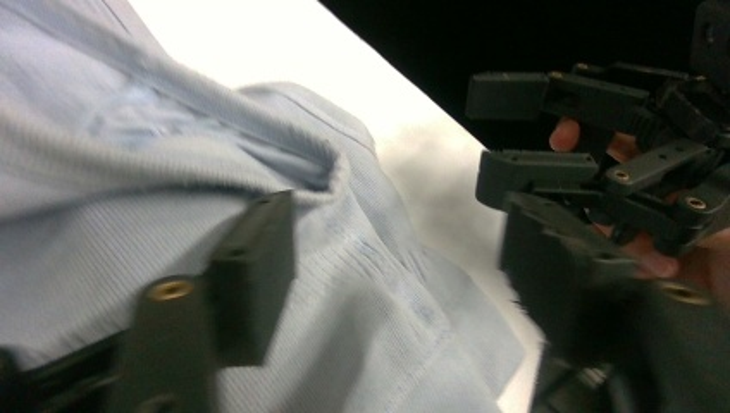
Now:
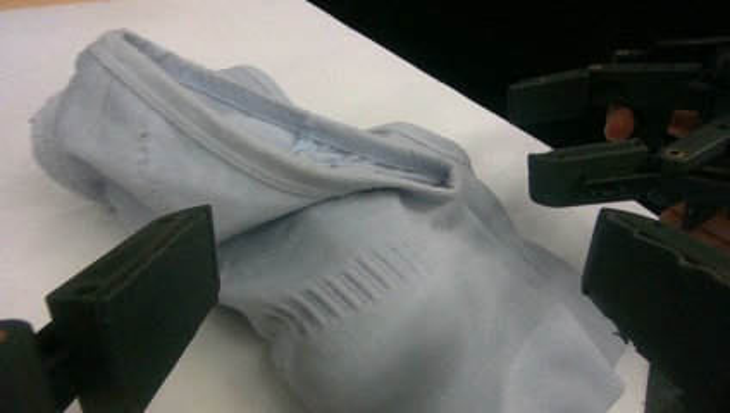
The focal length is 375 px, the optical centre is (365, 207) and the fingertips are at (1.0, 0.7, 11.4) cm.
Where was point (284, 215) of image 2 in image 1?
[43, 212]
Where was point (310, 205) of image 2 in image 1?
[89, 201]
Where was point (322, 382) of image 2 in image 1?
out of view
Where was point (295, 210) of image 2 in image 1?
[59, 206]
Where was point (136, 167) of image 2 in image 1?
out of view
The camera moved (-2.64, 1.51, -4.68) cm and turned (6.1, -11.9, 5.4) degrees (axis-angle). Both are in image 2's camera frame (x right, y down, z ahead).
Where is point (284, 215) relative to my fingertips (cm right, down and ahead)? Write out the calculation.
In image 1: (43, 212)
Lens distortion: small
Corrected for the turn = (43, 212) rotated by (-6.1, 11.9, -5.4) degrees = (160, 272)
Shift in x = 160 - 284 = -124 px
Pixels from centre = 160 - 365 = -205 px
Depth = (focal length * move right - pixels from centre * move ahead) / shift = (375 * (-2.64) - (-205) * (-4.68)) / (-124) = (-990 - 959.4) / (-124) = -1949.4 / (-124) = 15.7 cm
Right of the camera = (x - centre x) * depth / focal length = (284 - 365) * 15.7 / 375 = -3.4 cm
Down from the camera = (y - centre y) * depth / focal length = (215 - 207) * 15.7 / 375 = 0.3 cm
From the fingertips = (right, down, depth) - fingertips = (-3.4, 0.3, 15.7) - (1.0, 0.7, 11.4) = (-4.4, -0.4, 4.3) cm
Between the fingers? no
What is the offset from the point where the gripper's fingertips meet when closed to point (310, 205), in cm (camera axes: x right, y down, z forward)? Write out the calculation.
In image 1: (89, 201)
Lens distortion: small
Corrected for the turn = (89, 201) rotated by (-6.1, 11.9, -5.4) degrees = (195, 259)
Shift in x = 195 - 310 = -115 px
Pixels from centre = 195 - 365 = -170 px
Depth = (focal length * move right - pixels from centre * move ahead) / shift = (375 * (-2.64) - (-170) * (-4.68)) / (-115) = (-990 - 795.6) / (-115) = -1785.6 / (-115) = 15.5 cm
Right of the camera = (x - centre x) * depth / focal length = (310 - 365) * 15.5 / 375 = -2.3 cm
Down from the camera = (y - centre y) * depth / focal length = (205 - 207) * 15.5 / 375 = -0.1 cm
From the fingertips = (right, down, depth) - fingertips = (-2.3, -0.1, 15.5) - (1.0, 0.7, 11.4) = (-3.3, -0.8, 4.1) cm
Between the fingers? no
